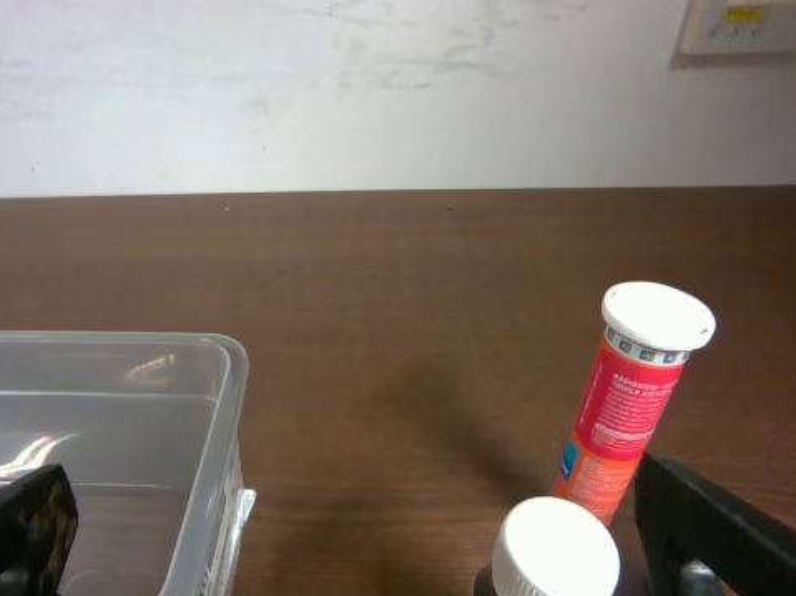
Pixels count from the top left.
Would the right arm have the shorter reach to the white-capped dark bottle seen at column 557, row 553, if arms stood at the photo's left and right edges?
A: yes
B: no
A
If the white-capped dark bottle seen at column 557, row 553 were slid straight up to the top edge of the photo, would it still be in the right half?
A: no
B: yes
B
If a grasp were aimed at the exact centre of this view, on which side of the gripper would the white cap seen at column 628, row 407 be, left or right?
A: left
B: right
B
